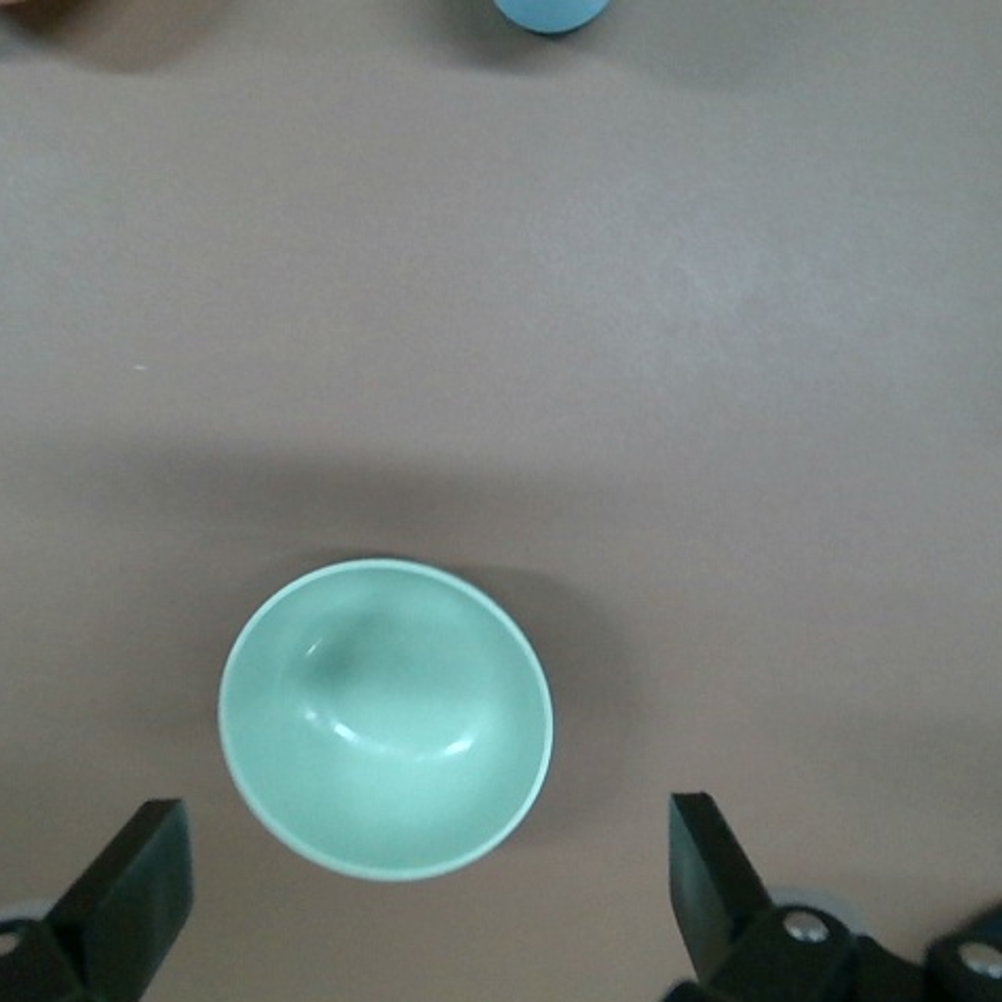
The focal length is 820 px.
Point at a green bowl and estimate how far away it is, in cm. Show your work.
Pixel: (384, 701)
Endpoints: (267, 601), (503, 837)
Span in the image = sqrt((503 - 267)^2 + (837 - 601)^2) = 334 px
Actual span: about 13.9 cm
Depth = focal length * actual span / span in the image = 820 * 13.9 / 334 = 34.1 cm
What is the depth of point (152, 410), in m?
0.365
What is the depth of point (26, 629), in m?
0.386
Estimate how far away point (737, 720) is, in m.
0.366
